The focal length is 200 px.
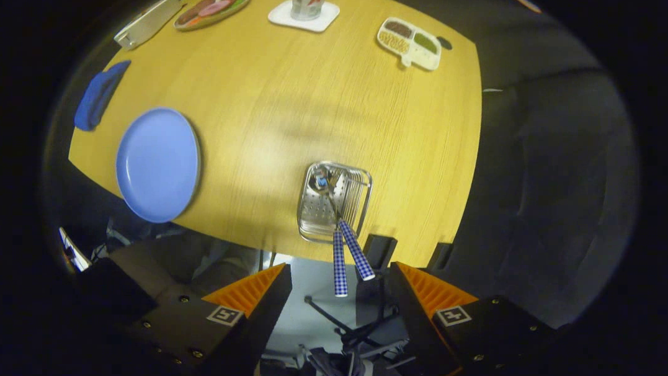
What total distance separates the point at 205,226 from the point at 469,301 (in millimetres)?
361

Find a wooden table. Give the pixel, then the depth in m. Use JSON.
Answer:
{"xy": [315, 99], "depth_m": 0.298}

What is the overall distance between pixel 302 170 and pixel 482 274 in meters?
0.569

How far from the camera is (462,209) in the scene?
38.0 cm

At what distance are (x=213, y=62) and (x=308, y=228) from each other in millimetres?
400

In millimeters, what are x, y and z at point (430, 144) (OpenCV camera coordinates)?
(187, -96, 348)

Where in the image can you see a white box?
(147, 22)

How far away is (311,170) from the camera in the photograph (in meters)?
0.285

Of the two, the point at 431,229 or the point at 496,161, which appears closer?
the point at 431,229

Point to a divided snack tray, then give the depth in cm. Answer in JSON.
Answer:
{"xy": [409, 43], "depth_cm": 30.1}

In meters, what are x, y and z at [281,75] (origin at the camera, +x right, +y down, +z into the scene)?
(-0.094, -0.219, 0.280)

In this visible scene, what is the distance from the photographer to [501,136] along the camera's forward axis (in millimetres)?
429

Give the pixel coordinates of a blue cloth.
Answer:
[100, 95]

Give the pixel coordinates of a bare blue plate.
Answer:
(157, 163)

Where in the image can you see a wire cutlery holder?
[340, 201]

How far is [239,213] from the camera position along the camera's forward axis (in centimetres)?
29.6

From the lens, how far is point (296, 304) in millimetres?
1019

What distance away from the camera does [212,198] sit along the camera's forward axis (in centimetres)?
28.3

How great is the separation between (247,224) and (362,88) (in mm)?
332

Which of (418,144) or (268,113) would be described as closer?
(268,113)

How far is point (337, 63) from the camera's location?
0.296 meters

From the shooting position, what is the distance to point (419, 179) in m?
0.349

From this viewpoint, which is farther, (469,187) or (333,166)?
(469,187)
